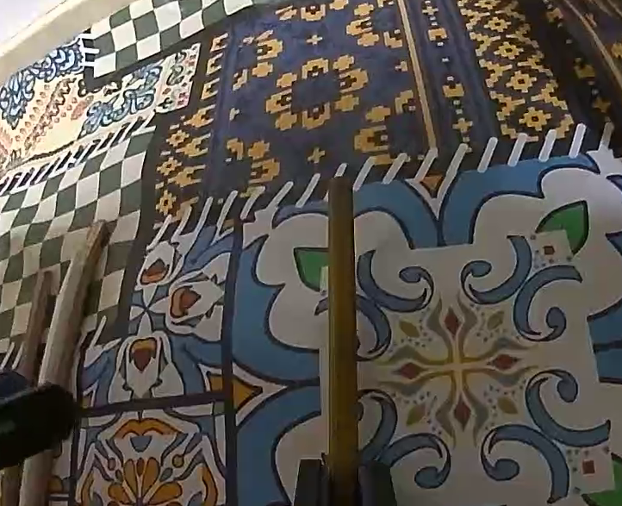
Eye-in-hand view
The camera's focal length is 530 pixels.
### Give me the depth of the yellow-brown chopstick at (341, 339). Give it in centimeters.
approx. 13 cm

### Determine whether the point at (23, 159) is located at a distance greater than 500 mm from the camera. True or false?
false

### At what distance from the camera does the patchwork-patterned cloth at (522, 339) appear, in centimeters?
approx. 13 cm

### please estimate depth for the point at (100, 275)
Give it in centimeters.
approx. 20 cm

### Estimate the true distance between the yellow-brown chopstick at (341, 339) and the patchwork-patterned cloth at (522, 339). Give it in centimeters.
approx. 5 cm

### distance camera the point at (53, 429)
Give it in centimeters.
approx. 14 cm

